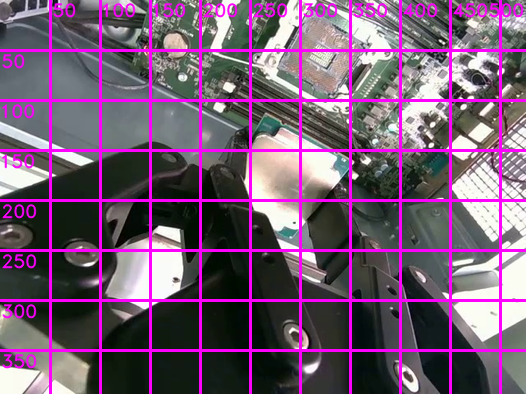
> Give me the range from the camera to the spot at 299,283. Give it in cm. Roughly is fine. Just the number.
9
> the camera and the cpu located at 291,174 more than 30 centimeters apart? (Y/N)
N
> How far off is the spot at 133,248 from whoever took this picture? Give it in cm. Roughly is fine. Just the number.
41
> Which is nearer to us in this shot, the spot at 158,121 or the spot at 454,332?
spot at 454,332
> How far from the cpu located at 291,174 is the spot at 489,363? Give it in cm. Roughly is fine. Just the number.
9
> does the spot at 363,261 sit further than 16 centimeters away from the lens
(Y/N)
N
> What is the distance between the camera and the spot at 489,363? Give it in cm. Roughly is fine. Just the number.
9
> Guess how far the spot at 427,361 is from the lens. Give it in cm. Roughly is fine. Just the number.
10
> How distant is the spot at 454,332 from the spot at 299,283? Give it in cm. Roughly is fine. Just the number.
5
